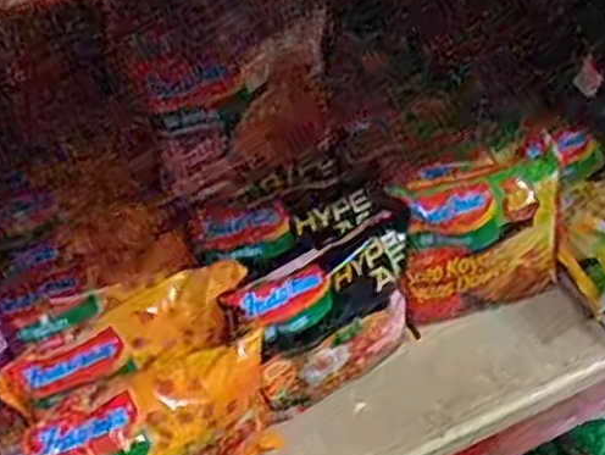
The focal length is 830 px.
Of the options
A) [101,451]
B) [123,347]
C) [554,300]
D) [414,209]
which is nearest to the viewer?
[101,451]

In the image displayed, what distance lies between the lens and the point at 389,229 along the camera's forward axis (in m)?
0.51

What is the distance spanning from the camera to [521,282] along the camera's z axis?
57.6cm

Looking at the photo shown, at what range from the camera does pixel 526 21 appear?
0.59 metres

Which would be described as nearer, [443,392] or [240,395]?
[240,395]

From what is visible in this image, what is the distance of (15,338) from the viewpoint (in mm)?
481

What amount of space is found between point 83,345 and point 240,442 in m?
0.10

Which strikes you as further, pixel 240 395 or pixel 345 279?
pixel 345 279

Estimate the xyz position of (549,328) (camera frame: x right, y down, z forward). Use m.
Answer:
(0.173, 0.071, 0.578)

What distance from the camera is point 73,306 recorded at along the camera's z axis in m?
0.49

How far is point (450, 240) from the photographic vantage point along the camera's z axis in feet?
1.78

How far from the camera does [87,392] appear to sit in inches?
17.57

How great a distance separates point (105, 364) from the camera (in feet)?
1.51

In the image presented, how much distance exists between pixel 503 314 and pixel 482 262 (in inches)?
2.04

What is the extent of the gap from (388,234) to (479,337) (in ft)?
0.38

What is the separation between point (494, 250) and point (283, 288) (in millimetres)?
157

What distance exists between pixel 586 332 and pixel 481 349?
7.6 cm

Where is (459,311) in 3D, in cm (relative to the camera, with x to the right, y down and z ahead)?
(10.8, 5.8, 57.0)

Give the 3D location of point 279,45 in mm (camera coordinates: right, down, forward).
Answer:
(-15, -121, 550)

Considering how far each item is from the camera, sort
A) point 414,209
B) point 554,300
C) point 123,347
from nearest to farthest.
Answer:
point 123,347 → point 414,209 → point 554,300

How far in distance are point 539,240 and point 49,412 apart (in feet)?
1.08

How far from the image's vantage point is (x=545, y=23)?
584 millimetres

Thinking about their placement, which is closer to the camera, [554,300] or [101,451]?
[101,451]
